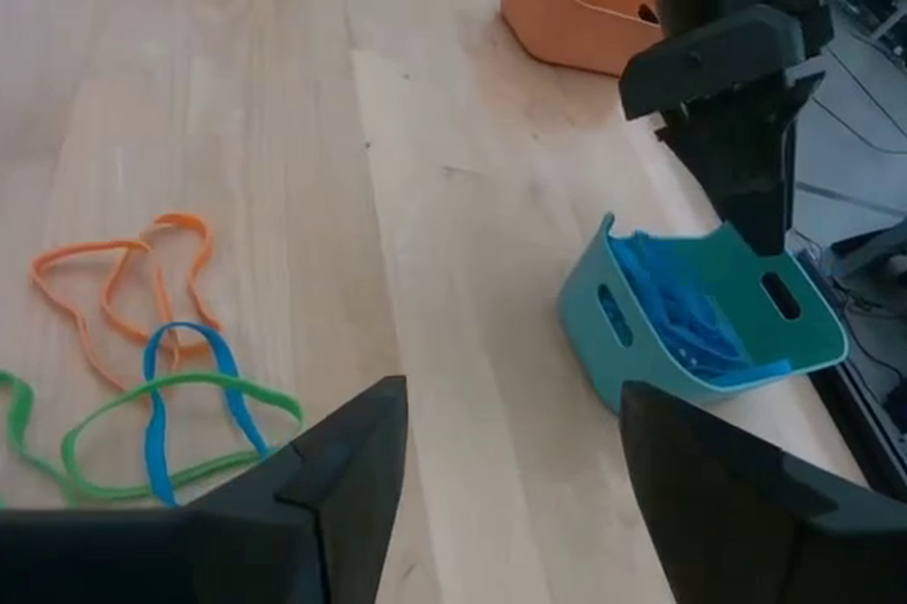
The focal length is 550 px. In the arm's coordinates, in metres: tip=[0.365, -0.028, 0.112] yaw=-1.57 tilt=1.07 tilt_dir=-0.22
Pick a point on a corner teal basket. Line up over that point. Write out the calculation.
Corner teal basket: at (802, 338)
Going straight down, the gripper lands at: (370, 545)
Gap right in the image ≈ 0.238 m
Gap up in the image ≈ 0.130 m
Image right, in the arm's axes = (cos(yaw), sin(yaw)) = (cos(-1.57), sin(-1.57)) = (0.001, -1.000)
Image up, in the arm's axes = (-sin(yaw), cos(yaw)) = (1.000, 0.001)
Move = gap right × image right + gap up × image up = 0.238 × (0.001, -1.000) + 0.130 × (1.000, 0.001) = (0.130, -0.238) m
Target = tip + move = (0.365, -0.028) + (0.130, -0.238) = (0.495, -0.266) m
Distance to move = √(0.130² + (-0.238)²) = 0.271 m
Lined up before moving (within 0.02 m)? 0.271 ≥ 0.02, so no
